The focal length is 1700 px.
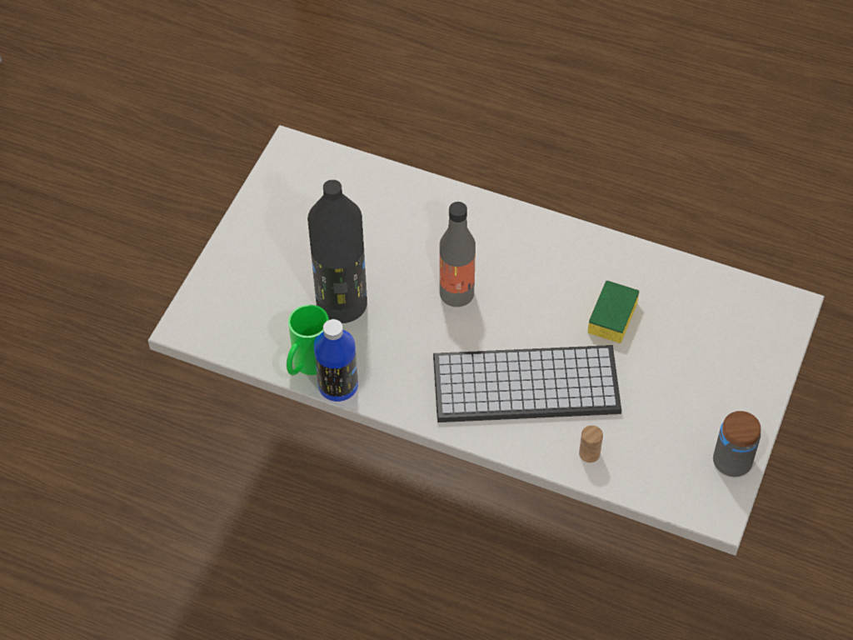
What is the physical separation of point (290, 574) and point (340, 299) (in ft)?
2.70

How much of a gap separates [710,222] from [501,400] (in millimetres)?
1326

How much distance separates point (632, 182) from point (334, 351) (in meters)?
1.50

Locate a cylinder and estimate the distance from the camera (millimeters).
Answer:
[591, 443], 2673 millimeters

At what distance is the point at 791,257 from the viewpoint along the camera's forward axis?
3873 millimetres

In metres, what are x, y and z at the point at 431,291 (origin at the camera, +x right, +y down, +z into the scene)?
(0.008, -0.049, 2.918)

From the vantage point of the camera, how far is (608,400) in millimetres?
2769

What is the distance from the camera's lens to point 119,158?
405.4cm

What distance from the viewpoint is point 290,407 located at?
3651 mm

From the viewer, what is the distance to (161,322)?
2.88m

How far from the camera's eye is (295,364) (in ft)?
9.26

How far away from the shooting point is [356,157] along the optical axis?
3.09 m

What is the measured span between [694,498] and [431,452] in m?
0.99

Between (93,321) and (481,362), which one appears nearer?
(481,362)

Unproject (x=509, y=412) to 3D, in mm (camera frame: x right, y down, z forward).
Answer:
(135, 151, 2760)

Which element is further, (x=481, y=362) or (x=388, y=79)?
(x=388, y=79)

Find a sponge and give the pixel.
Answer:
(613,312)

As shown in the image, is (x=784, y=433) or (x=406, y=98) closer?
(x=784, y=433)

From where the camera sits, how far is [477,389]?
278.3 cm
